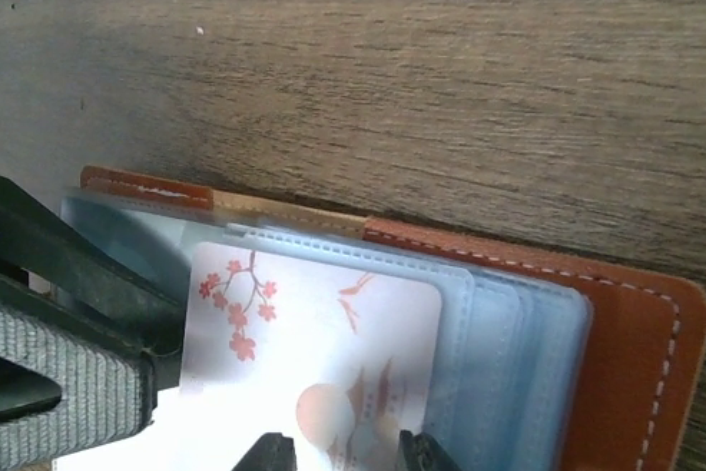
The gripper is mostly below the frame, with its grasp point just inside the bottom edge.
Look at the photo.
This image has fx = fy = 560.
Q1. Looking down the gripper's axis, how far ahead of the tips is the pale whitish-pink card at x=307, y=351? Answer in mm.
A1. 19

